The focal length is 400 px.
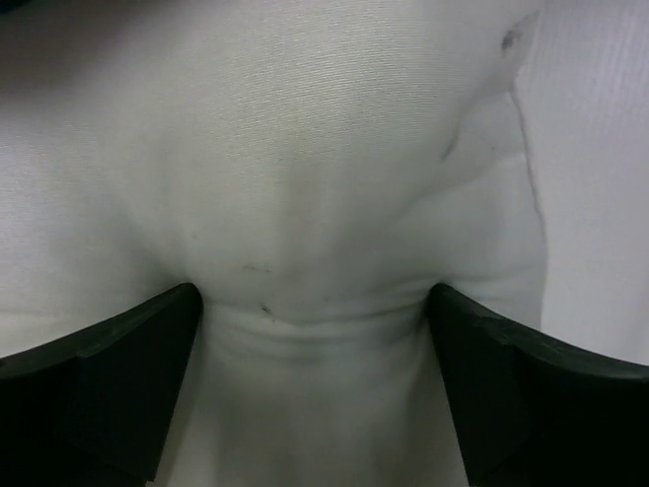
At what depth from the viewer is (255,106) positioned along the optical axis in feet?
0.362

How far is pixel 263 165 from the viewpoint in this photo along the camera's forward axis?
11.4 centimetres

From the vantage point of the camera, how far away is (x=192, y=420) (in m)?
0.141

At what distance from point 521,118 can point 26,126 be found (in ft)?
0.503

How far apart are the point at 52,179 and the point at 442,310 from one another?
13.1 cm

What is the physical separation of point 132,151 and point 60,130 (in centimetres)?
2.2

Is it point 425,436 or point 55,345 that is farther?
point 425,436

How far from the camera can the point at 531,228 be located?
137 millimetres

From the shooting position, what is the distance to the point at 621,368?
0.069m

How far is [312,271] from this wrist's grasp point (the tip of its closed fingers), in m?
0.027

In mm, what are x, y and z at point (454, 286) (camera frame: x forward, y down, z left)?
(136, 13, -44)

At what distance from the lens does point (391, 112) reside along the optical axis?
0.365 ft

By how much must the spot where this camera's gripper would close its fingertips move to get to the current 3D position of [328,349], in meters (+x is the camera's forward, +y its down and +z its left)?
(-0.017, 0.017, -0.006)

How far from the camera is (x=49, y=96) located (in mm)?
112

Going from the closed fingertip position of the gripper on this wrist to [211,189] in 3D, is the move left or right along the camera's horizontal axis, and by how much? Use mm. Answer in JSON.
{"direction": "left", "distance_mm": 29}

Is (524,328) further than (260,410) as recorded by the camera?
No

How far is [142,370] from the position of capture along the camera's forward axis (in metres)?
0.107

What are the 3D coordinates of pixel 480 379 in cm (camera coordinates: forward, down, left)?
(10.2, 3.4, -4.0)

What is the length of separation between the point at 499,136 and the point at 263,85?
76 millimetres

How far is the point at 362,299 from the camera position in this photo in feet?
0.426

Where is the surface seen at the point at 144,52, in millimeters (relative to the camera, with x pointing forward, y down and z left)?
(108, -55, 51)

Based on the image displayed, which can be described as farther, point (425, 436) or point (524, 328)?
point (425, 436)

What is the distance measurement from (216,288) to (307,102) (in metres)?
0.065

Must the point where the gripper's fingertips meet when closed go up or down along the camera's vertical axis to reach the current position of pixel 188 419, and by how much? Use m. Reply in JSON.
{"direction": "down", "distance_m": 0.045}

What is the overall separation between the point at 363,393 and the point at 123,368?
7.6cm
